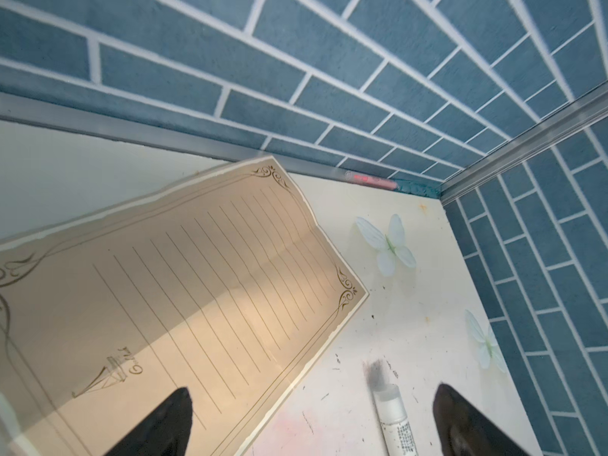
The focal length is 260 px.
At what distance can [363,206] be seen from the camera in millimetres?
356

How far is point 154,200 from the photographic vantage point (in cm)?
20.9

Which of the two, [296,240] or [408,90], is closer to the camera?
[296,240]

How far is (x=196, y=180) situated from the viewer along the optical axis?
0.771 ft

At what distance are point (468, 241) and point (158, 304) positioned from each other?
0.568 meters

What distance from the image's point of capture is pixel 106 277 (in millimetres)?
171

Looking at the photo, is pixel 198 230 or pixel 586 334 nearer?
pixel 198 230

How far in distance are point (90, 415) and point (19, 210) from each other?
0.124 metres

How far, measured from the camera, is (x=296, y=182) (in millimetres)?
302

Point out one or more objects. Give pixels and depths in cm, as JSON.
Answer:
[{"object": "white glue stick", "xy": [392, 418], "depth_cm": 21.9}, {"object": "letter", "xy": [176, 284], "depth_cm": 19.1}]

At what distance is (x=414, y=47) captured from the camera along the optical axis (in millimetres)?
246

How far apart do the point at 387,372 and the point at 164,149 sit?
12.08 inches

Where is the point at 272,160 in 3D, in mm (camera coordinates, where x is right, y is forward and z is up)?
(-35, 295, 69)

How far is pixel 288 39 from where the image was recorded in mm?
216

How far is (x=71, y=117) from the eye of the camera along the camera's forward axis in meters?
0.217

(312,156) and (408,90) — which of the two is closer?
(408,90)

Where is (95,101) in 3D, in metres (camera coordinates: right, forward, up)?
(-0.172, 0.225, 0.097)

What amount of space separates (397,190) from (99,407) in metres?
0.445
